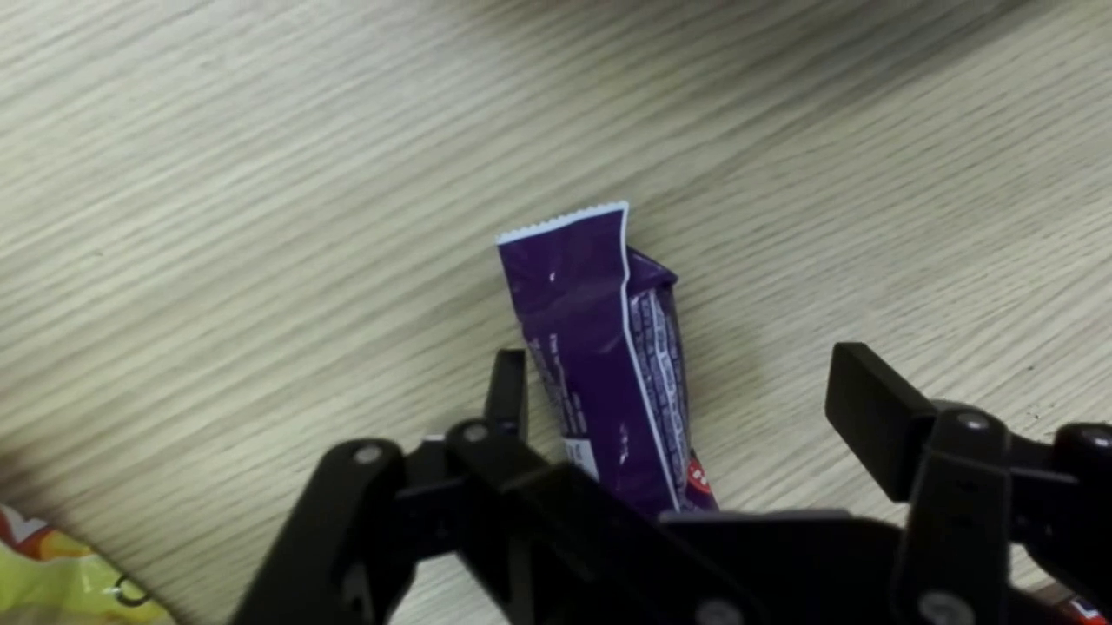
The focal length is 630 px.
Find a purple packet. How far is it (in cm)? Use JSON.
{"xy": [588, 285], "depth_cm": 15.8}
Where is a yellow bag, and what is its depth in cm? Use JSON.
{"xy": [63, 588], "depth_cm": 16.2}
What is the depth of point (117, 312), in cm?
17.2
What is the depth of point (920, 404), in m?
0.127
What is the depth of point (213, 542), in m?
0.178
